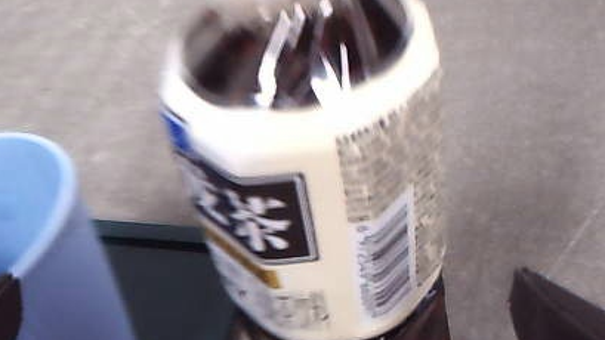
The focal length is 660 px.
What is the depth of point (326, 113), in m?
0.121
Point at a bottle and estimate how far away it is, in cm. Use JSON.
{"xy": [301, 83], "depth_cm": 12.2}
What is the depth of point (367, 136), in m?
0.123
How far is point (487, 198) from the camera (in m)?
0.313
